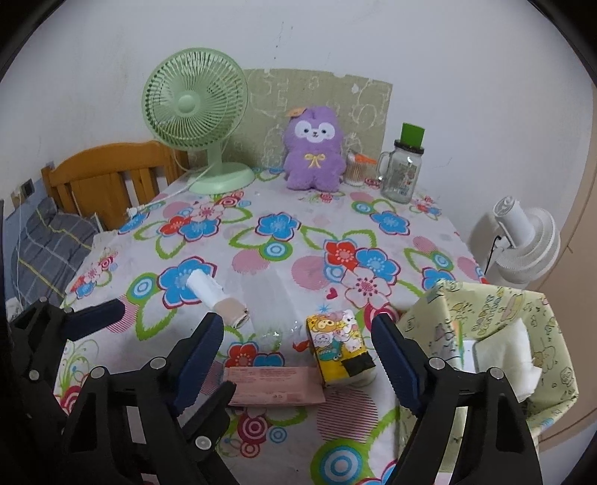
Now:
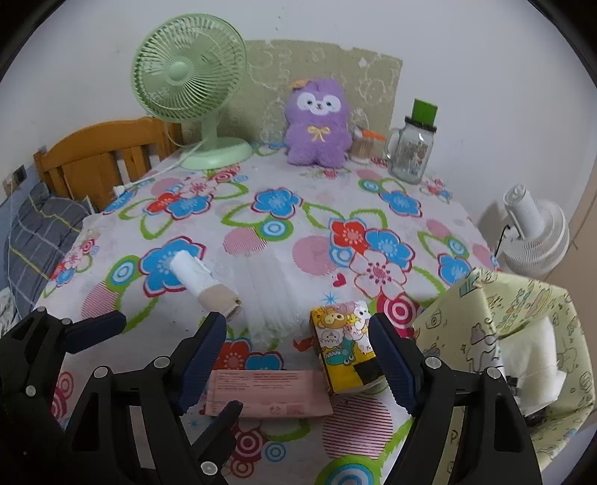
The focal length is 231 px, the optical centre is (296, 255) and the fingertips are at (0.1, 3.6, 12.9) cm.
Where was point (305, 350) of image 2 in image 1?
[303, 351]
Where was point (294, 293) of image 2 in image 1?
[293, 305]
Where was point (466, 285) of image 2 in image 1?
[432, 293]
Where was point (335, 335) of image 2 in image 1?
[326, 337]
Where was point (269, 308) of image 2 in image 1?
[272, 317]
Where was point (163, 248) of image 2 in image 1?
[179, 267]
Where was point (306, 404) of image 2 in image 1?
[303, 394]
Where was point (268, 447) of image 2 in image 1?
[272, 430]
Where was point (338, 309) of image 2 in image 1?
[329, 316]
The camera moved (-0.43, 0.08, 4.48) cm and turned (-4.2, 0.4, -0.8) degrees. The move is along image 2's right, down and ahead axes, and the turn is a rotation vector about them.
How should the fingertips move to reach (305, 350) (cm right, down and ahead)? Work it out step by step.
In image 1: (303, 351)
Lens distortion: small
Corrected for the turn = (303, 351) rotated by (4.2, -0.4, 0.8) degrees = (300, 332)
Shift in y = 332 - 350 = -18 px
Pixels from centre = 332 - 255 = 77 px
Depth = (focal length * move down - pixels from centre * move ahead) / shift = (231 * 0.08 - 77 * 4.48) / (-18) = (18.48 - 344.96) / (-18) = -326.48 / (-18) = 18.1 cm
Right of the camera ≈ 0.8 cm
Down from the camera ≈ 7.9 cm
From the fingertips = (right, down, depth) - fingertips = (0.8, 7.9, 18.1) - (0.1, 3.6, 12.9) = (0.7, 4.3, 5.2) cm
Is that point where the fingertips would close? no
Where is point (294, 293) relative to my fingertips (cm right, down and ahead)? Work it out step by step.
In image 1: (293, 305)
Lens distortion: small
Corrected for the turn = (293, 305) rotated by (4.2, -0.4, 0.8) degrees = (291, 287)
Shift in y = 287 - 293 = -6 px, too small to triangulate
Depth by eye ≈ 22.7 cm
Right of the camera = (x - centre x) * depth / focal length = (294 - 296) * 22.7 / 231 = -0.2 cm
Down from the camera = (y - centre y) * depth / focal length = (293 - 255) * 22.7 / 231 = 3.7 cm
From the fingertips = (right, down, depth) - fingertips = (-0.2, 3.7, 22.7) - (0.1, 3.6, 12.9) = (-0.3, 0.1, 9.8) cm
Is that point where the fingertips would close? no
